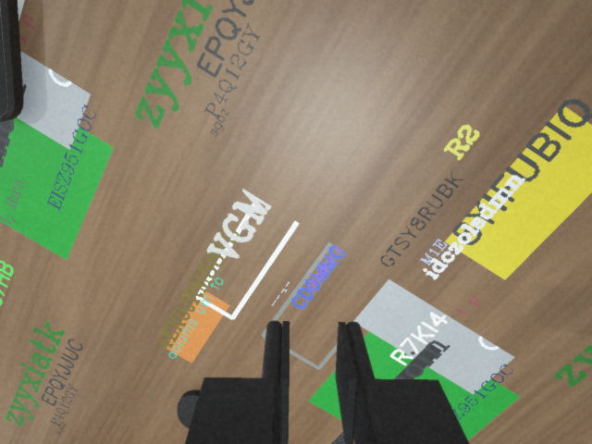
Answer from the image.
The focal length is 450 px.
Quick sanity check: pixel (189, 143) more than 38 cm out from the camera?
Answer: no
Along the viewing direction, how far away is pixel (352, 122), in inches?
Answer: about 6.4 in
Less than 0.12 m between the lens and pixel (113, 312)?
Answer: no
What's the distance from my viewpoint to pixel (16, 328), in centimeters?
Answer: about 22.8 cm
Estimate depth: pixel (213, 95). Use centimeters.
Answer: about 16.6 cm
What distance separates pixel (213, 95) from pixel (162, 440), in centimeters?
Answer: about 18.7 cm
